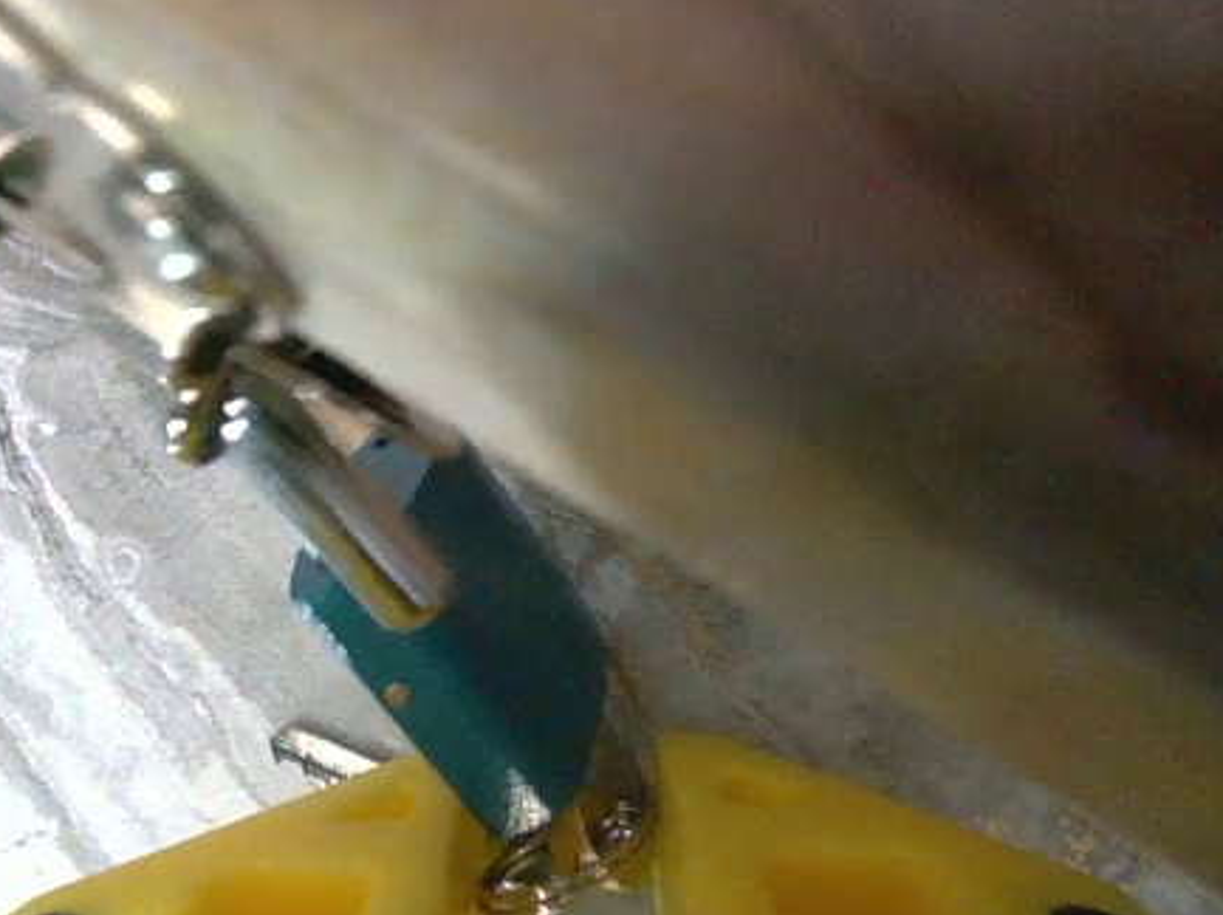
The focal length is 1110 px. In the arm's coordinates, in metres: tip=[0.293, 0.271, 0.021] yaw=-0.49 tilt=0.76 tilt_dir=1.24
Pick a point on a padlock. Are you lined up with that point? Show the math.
Padlock: pixel (464, 648)
Where the gripper would land if lowered vertically: (566, 797)
Error right in the picture ≈ -0.003 m
Error up in the picture ≈ 0.011 m
Picture right, in the arm's axes = (cos(yaw), sin(yaw)) = (cos(-0.49), sin(-0.49)) = (0.882, -0.471)
Picture up, in the arm's axes = (-sin(yaw), cos(yaw)) = (0.471, 0.882)
Move = error right × picture right + error up × picture up = -0.003 × (0.882, -0.471) + 0.011 × (0.471, 0.882) = (0.003, 0.011) m
New position = tip + move = (0.293, 0.271) + (0.003, 0.011) = (0.296, 0.282) m
Distance to move = √(0.003² + 0.011²) = 0.011 m
Lined up (within 0.02 m)? 0.011 < 0.02, so yes
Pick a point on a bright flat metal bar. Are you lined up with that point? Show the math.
Bright flat metal bar: pixel (340, 492)
Where the gripper would land if lowered vertically: (566, 797)
Error right in the picture ≈ -0.009 m
Error up in the picture ≈ 0.020 m
Picture right, in the arm's axes = (cos(yaw), sin(yaw)) = (cos(-0.49), sin(-0.49)) = (0.882, -0.471)
Picture up, in the arm's axes = (-sin(yaw), cos(yaw)) = (0.471, 0.882)
Move = error right × picture right + error up × picture up = -0.009 × (0.882, -0.471) + 0.020 × (0.471, 0.882) = (0.001, 0.022) m
New position = tip + move = (0.293, 0.271) + (0.001, 0.022) = (0.294, 0.293) m
Distance to move = √(0.001² + 0.022²) = 0.022 m
Lined up (within 0.02 m)? 0.022 ≥ 0.02, so no
